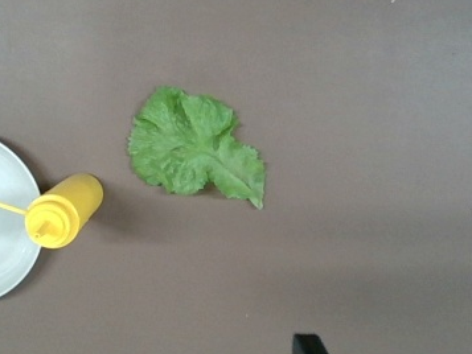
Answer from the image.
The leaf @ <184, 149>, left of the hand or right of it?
right
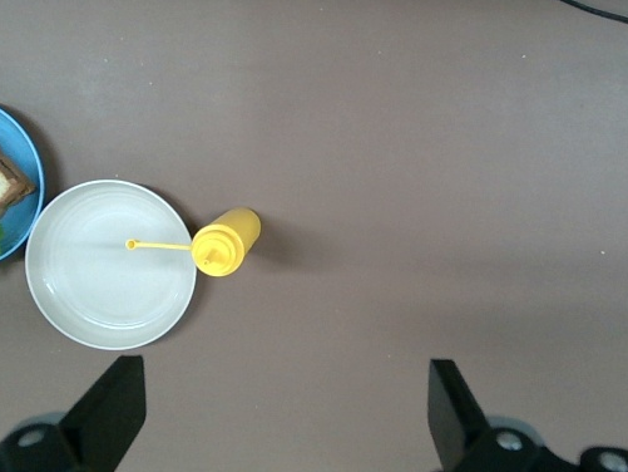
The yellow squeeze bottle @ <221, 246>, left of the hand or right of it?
left
